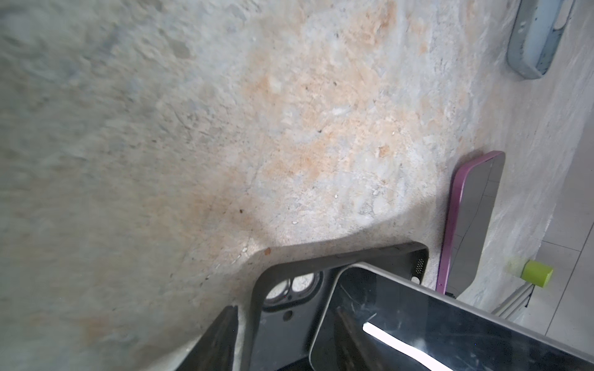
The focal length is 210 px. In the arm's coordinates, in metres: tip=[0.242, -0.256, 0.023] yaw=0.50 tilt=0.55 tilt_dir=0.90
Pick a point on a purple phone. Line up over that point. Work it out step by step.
Purple phone: at (469, 218)
Where the gripper would land: (272, 299)
Error right in the image ≈ 0.197 m
Error up in the image ≈ 0.008 m
Image right, in the arm's axes = (cos(yaw), sin(yaw)) = (cos(0.50), sin(0.50)) = (0.878, 0.479)
Image up, in the arm's axes = (-sin(yaw), cos(yaw)) = (-0.479, 0.878)
Move = error right · image right + error up · image up = 0.197 · (0.878, 0.479) + 0.008 · (-0.479, 0.878) = (0.169, 0.101) m
New position = tip + move = (0.242, -0.256) + (0.169, 0.101) = (0.411, -0.155) m
Length of the move = √(0.169² + 0.101²) = 0.197 m
Lined up already (within 0.02 m)? 0.197 ≥ 0.02, so no
